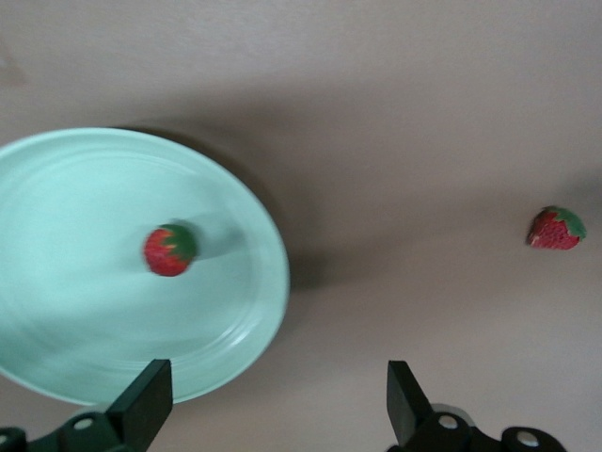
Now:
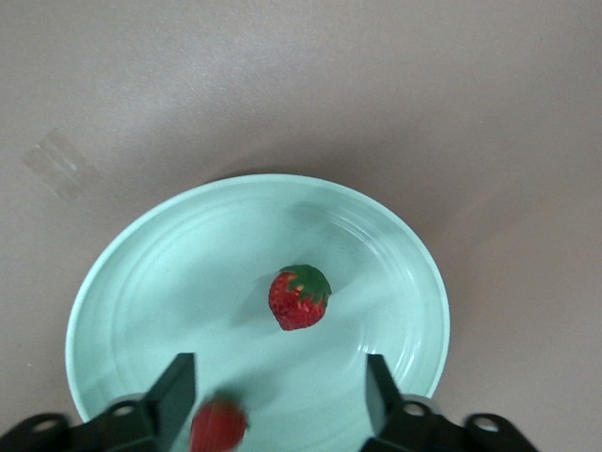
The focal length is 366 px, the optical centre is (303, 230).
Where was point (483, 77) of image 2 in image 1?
[383, 135]
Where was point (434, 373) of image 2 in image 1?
[261, 348]
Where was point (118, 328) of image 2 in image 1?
out of view
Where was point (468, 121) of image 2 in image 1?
[360, 165]
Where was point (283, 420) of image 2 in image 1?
[127, 347]
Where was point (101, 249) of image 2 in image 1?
[5, 145]
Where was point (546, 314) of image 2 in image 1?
[372, 336]
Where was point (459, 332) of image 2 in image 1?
[299, 326]
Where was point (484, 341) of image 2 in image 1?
[317, 339]
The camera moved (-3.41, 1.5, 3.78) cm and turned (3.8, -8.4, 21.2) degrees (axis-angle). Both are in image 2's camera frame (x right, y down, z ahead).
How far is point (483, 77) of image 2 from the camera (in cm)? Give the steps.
In image 1: (383, 135)
Lens distortion: small
Without the rotation = (383, 135) rotated by (-3.8, 8.4, -21.2) degrees = (401, 124)
Disparity in x = 401 - 483 = -82 px
Pixels from centre = 401 - 303 = 98 px
Depth = (focal length * move right - pixels from centre * move ahead) / disparity = (366 * (-3.41) - 98 * 3.78) / (-82) = (-1248.06 - 370.44) / (-82) = -1618.5 / (-82) = 19.7 cm
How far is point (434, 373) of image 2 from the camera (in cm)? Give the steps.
In image 1: (261, 348)
Lens distortion: small
Without the rotation = (261, 348) rotated by (-3.8, 8.4, -21.2) degrees = (365, 373)
Disparity in x = 365 - 434 = -69 px
Pixels from centre = 365 - 303 = 62 px
Depth = (focal length * move right - pixels from centre * move ahead) / disparity = (366 * (-3.41) - 62 * 3.78) / (-69) = (-1248.06 - 234.36) / (-69) = -1482.42 / (-69) = 21.5 cm
